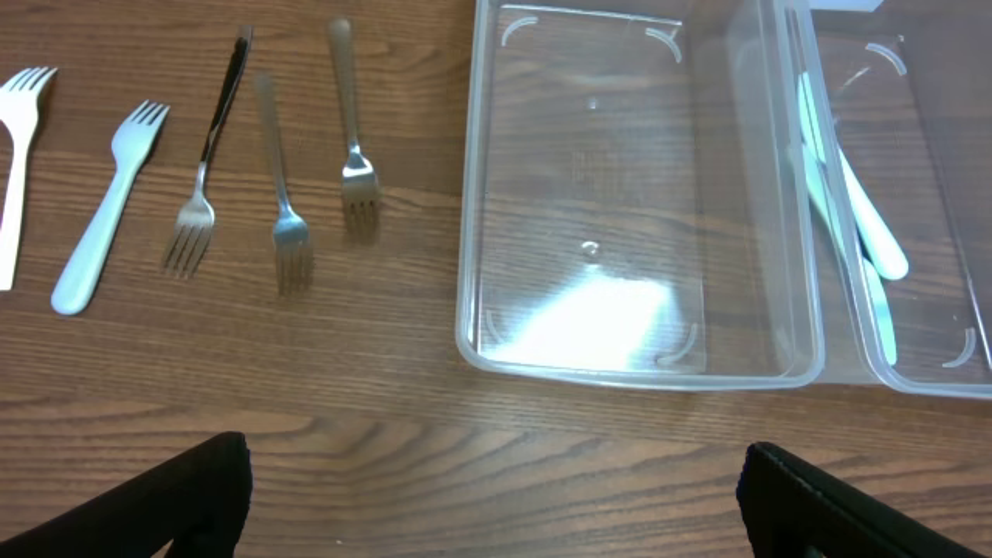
Operator: If the camera were level and pointing due north, would the metal handle at x=338, y=28 be toward the east or west?
Robot: West.
Operator: If a printer prints this photo starting from its top edge, which of the metal fork at x=360, y=180 or the metal handle at x=338, y=28 gets printed first?
Robot: The metal handle.
